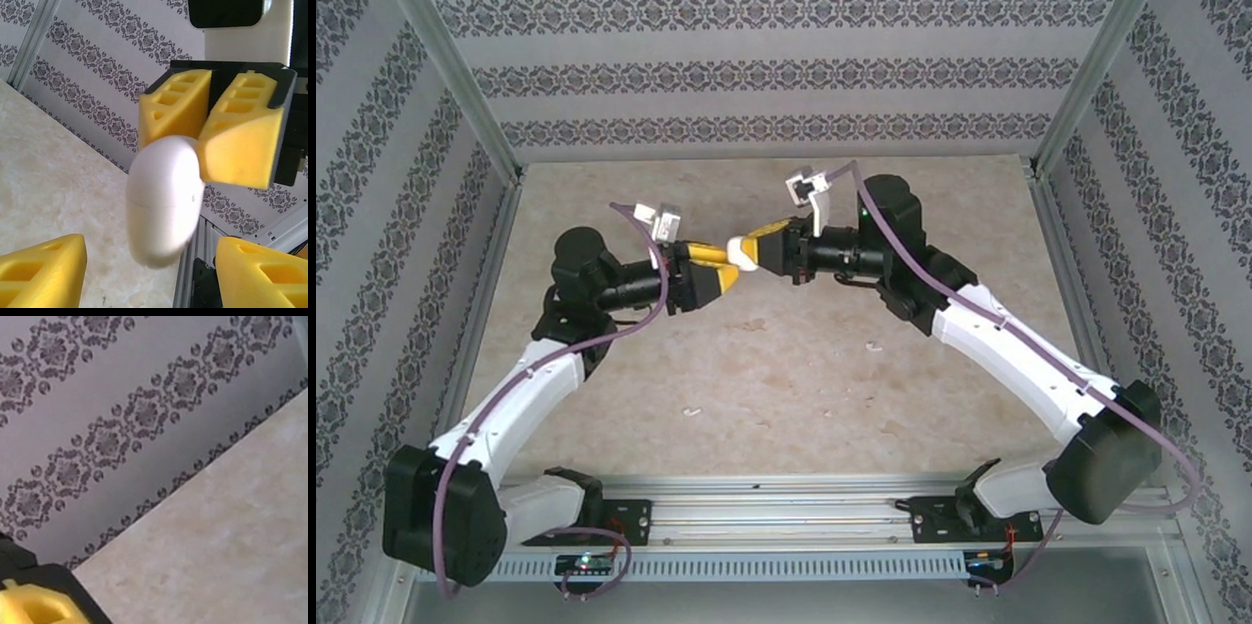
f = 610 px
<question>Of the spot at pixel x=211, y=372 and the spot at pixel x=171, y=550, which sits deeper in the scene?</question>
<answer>The spot at pixel x=211, y=372.</answer>
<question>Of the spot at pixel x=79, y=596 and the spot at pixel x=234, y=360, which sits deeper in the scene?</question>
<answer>The spot at pixel x=234, y=360.</answer>
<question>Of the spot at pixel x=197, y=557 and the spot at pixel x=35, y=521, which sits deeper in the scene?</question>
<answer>The spot at pixel x=35, y=521.</answer>
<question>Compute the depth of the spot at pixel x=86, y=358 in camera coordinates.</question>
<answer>708 mm.</answer>
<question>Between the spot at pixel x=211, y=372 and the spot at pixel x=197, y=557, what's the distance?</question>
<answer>265 mm.</answer>
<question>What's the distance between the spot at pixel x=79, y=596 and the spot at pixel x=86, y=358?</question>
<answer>568 mm.</answer>
